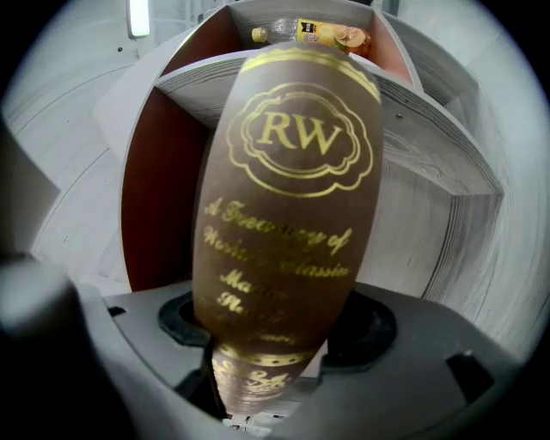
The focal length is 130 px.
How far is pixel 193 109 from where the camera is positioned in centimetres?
13.9

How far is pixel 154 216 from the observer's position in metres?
0.144

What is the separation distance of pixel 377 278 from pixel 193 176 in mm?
388

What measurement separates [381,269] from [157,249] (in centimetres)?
38.3

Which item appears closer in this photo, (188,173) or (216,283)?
(216,283)

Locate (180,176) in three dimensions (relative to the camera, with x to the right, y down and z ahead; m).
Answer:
(-0.151, -0.063, 0.178)

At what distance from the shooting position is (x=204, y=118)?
0.165m

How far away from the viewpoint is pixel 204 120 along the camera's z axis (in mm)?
172

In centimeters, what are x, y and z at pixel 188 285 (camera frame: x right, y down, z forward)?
(-6.6, 5.3, 8.1)

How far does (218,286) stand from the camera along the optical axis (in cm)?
6.3

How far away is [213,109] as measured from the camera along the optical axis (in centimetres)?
14.3

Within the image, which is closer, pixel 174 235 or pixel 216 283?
pixel 216 283

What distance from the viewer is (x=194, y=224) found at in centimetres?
22.5

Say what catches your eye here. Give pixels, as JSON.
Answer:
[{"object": "book", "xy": [288, 198]}]

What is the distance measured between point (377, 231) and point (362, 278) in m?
0.090

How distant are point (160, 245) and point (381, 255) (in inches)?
14.71

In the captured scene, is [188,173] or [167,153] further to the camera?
[188,173]

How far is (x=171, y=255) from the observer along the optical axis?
0.608 feet
